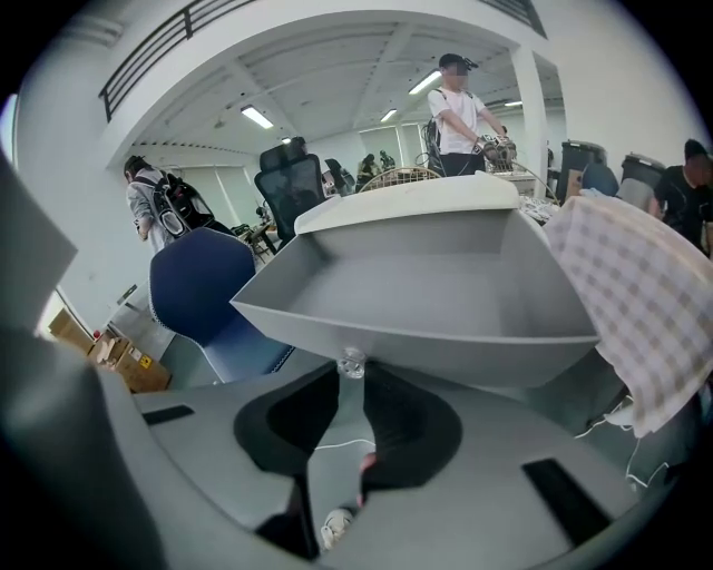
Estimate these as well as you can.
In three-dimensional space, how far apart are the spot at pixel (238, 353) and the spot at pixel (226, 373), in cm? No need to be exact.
8
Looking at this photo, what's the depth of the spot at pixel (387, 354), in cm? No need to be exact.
9
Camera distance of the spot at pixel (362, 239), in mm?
198
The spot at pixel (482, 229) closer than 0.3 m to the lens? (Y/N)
Y.
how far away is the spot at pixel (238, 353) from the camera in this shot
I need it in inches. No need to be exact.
18
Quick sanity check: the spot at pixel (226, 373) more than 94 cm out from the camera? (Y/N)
N.
